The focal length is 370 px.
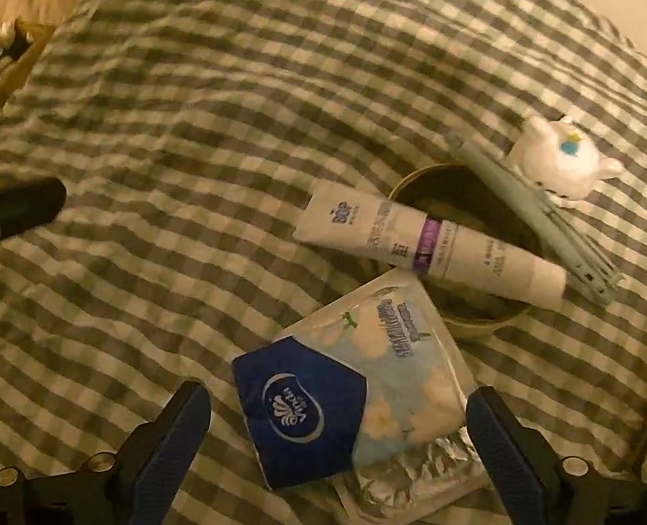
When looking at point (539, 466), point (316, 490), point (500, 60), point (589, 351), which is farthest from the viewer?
point (500, 60)

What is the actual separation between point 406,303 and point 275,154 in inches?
4.18

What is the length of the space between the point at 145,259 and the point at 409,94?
16.9cm

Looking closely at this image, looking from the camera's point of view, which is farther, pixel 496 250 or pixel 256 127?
pixel 256 127

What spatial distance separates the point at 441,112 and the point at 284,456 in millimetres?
190

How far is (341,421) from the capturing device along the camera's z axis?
119mm

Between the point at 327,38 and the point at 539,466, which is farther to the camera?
the point at 327,38

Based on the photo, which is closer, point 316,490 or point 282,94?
point 316,490

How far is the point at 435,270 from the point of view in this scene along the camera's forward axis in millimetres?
141

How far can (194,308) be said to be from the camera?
0.159 metres

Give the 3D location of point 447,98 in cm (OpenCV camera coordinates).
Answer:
(7.1, -9.7, 19.4)

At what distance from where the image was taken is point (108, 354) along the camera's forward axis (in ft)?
0.466

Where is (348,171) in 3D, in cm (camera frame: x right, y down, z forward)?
(1.3, -4.8, 18.9)

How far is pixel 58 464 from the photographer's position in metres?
0.110

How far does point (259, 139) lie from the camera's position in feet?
0.628

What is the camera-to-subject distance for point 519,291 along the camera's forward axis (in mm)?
131

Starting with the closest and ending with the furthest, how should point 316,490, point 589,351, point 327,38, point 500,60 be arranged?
1. point 316,490
2. point 589,351
3. point 500,60
4. point 327,38

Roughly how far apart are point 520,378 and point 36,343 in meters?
0.227

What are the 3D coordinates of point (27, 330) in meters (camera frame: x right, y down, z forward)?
(-0.144, 0.030, 0.135)

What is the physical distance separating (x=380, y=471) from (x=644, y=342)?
16.7cm

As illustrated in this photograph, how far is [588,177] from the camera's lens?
5.69 inches

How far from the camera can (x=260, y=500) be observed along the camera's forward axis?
11.6cm
